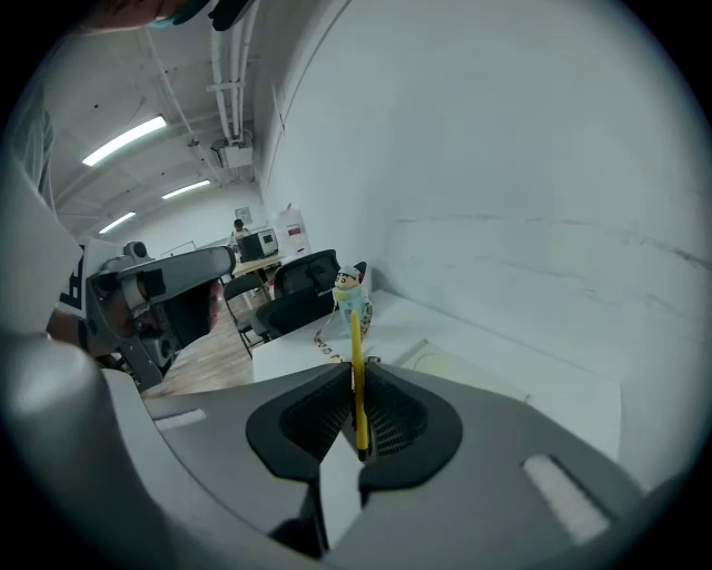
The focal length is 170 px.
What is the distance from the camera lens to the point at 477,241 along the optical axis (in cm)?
35.1

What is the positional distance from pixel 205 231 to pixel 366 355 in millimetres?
6811

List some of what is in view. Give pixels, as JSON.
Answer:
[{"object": "thin yellow stick", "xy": [356, 356]}]

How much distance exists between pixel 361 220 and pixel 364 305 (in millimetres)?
439

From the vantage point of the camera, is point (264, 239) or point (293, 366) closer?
point (293, 366)

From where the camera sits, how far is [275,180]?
2.147m

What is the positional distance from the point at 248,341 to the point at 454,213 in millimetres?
2452

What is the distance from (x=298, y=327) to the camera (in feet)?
2.100

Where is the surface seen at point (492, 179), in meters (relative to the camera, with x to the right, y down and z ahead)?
(0.292, -0.217, 0.268)

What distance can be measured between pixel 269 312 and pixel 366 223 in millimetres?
530

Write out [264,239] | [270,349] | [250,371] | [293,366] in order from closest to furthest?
[293,366], [270,349], [250,371], [264,239]

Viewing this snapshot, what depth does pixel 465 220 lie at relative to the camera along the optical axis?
0.360 meters

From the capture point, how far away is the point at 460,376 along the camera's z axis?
24.6 centimetres

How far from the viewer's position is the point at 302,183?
1238 millimetres

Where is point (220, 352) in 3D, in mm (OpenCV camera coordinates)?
(-1944, 1029, 1912)

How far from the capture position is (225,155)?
220.2 cm

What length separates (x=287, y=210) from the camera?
1.511m

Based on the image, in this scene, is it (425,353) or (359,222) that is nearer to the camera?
(425,353)
